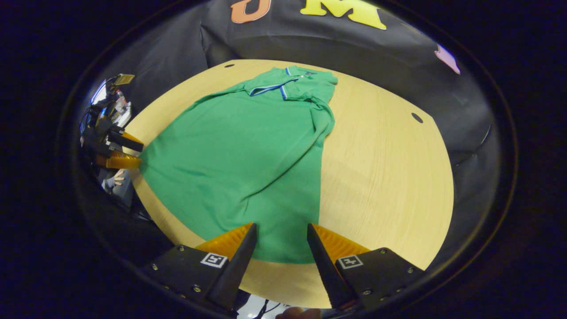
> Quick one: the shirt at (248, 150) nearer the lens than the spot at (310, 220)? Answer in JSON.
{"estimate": false}
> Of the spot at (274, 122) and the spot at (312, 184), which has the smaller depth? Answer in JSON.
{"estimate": "spot at (312, 184)"}
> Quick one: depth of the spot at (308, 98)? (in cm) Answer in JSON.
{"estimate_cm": 27.4}
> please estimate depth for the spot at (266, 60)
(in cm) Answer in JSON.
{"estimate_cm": 52.5}
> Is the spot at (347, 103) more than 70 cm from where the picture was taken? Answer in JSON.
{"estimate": false}
